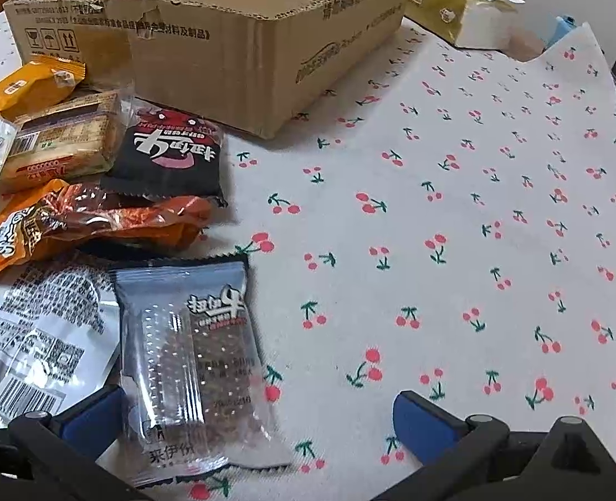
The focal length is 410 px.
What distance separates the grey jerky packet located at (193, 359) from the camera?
The camera is 14.7 cm from the grey jerky packet located at (193, 359).

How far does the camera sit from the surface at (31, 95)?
About 22.5 cm.

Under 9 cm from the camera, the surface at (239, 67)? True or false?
false

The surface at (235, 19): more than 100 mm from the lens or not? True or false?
true

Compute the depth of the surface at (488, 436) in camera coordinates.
I'd estimate 7.8 cm.

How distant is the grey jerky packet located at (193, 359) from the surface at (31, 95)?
~22.5 cm

